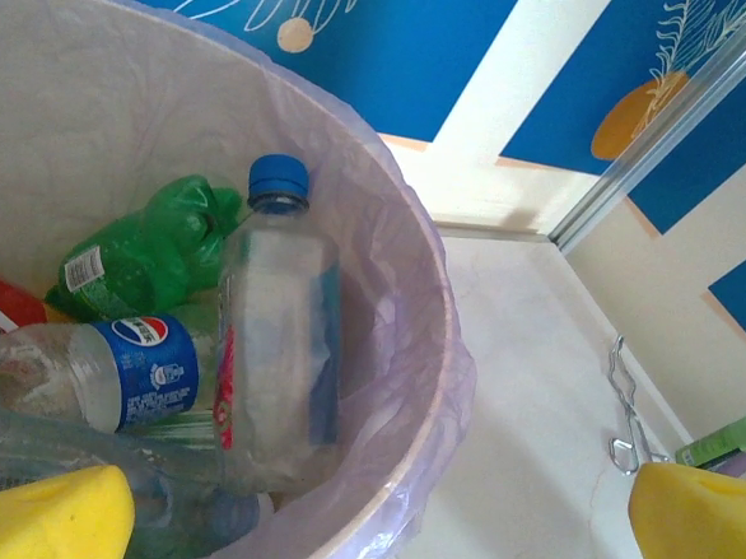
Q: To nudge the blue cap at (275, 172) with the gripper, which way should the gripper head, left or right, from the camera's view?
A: left
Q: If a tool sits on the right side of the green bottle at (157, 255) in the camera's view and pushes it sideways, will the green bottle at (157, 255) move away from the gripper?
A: yes
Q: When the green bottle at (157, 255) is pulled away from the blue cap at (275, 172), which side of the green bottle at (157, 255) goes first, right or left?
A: left
